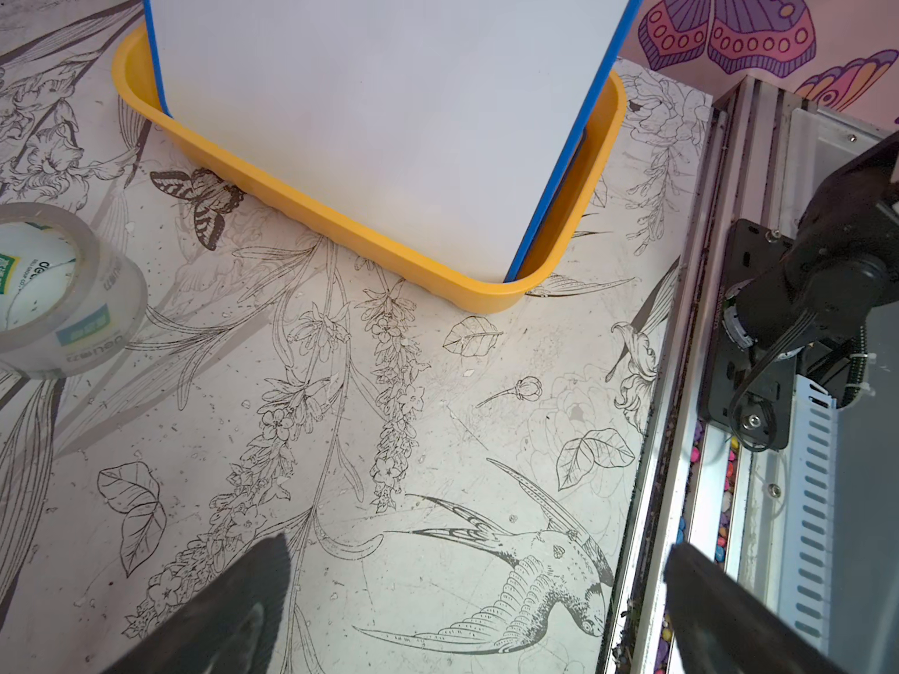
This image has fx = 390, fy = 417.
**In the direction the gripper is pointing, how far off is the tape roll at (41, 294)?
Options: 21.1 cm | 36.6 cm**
21.1 cm

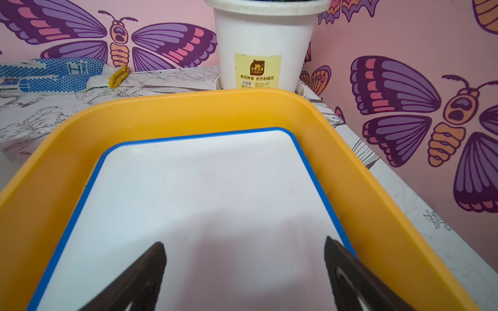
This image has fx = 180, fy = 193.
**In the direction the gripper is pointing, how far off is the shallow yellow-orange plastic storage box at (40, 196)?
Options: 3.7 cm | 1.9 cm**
3.7 cm

